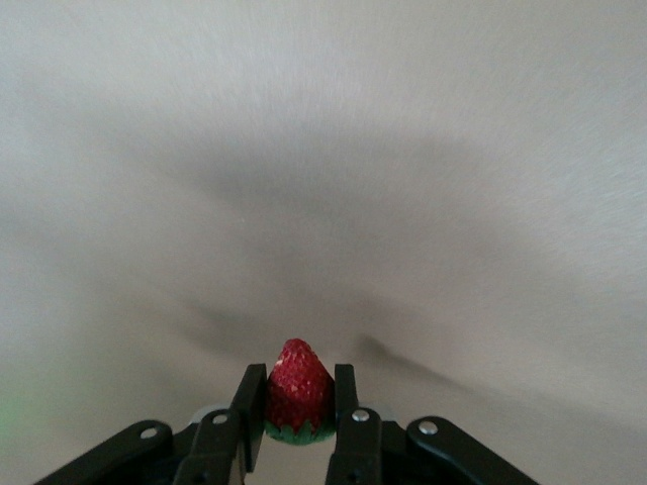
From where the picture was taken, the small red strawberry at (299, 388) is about 14 cm away.
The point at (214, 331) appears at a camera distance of 22 cm.
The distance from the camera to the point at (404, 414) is 18 cm.
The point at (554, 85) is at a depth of 14 cm.
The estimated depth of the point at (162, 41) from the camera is 20 cm.
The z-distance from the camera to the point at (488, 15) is 15 cm.
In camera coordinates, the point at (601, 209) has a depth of 15 cm.
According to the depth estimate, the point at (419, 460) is 10 cm from the camera.
